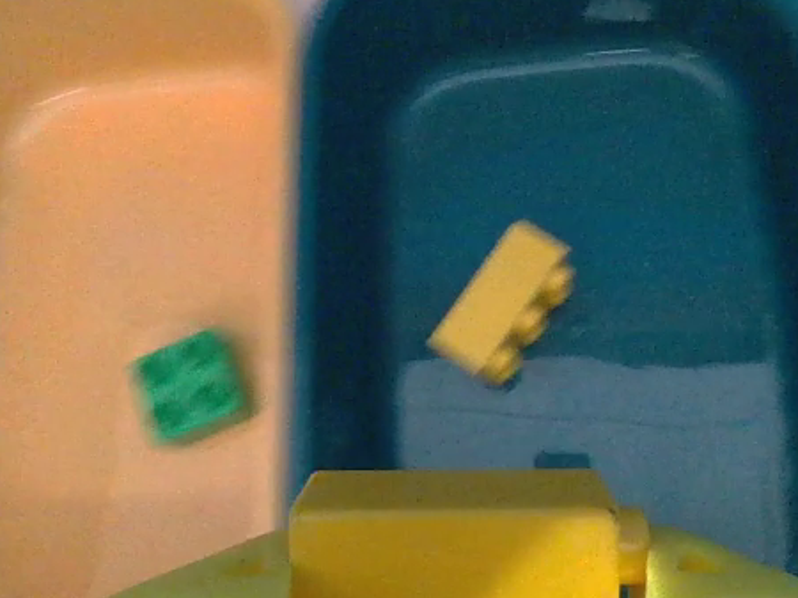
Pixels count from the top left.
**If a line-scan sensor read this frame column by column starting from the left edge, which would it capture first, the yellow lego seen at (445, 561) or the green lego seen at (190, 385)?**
the green lego

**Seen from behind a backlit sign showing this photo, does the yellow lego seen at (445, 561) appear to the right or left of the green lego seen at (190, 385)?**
left

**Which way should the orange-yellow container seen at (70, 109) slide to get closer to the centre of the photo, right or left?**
right

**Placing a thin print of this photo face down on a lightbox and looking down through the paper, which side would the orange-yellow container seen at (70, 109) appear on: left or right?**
right

